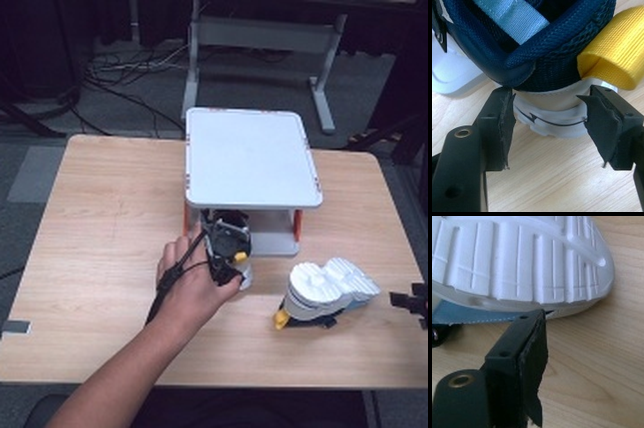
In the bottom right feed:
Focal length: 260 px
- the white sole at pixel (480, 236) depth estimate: 13.5 centimetres
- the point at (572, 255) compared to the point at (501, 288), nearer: The point at (501, 288)
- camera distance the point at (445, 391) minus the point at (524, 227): -7.5 centimetres
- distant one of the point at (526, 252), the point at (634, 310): The point at (634, 310)
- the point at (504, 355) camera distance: 7.4 centimetres
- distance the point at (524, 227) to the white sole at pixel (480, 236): 2.4 centimetres
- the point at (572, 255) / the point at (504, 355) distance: 8.9 centimetres
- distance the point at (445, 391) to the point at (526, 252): 8.6 centimetres
